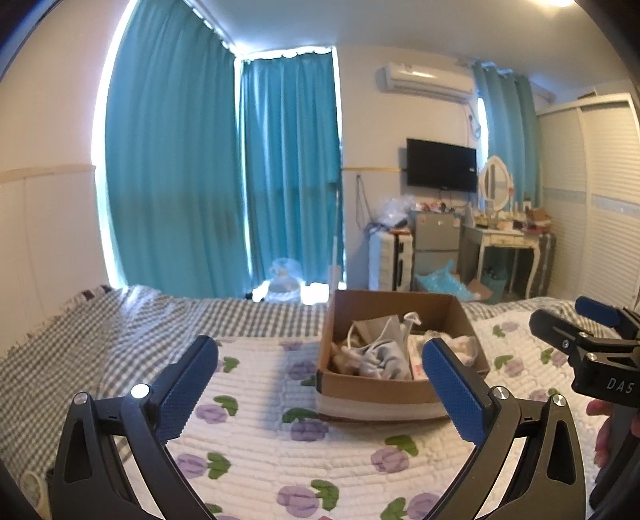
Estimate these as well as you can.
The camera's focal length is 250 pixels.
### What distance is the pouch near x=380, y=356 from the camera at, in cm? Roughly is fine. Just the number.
28

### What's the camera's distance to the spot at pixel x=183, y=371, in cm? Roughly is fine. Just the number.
8

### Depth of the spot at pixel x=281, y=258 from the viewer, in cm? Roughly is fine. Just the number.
230

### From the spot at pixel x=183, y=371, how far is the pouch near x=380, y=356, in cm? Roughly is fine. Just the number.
25

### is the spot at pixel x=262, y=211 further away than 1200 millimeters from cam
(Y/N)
Y

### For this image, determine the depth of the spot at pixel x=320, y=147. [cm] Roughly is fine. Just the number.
202

